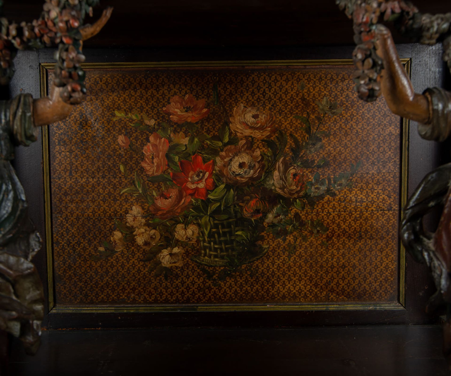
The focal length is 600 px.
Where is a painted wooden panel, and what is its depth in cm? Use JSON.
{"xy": [224, 189], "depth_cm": 82.3}
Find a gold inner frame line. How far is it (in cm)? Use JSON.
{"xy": [218, 308], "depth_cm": 83.1}
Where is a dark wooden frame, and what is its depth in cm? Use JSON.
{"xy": [417, 170], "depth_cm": 82.4}
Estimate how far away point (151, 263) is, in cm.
82.9
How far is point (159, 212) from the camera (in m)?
0.82
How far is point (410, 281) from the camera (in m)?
0.83
